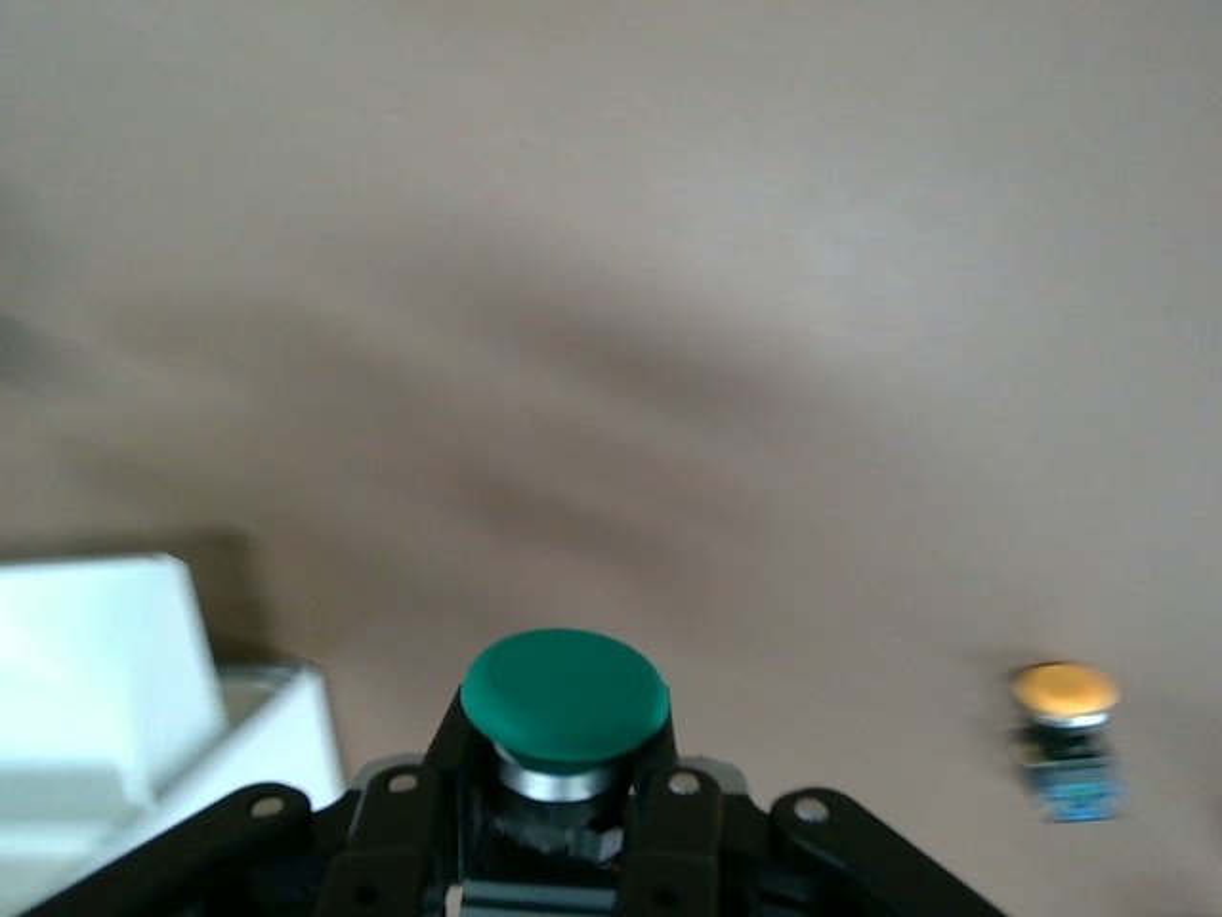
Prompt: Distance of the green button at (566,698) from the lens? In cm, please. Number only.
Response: 14

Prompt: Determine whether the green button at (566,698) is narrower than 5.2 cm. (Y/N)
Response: Y

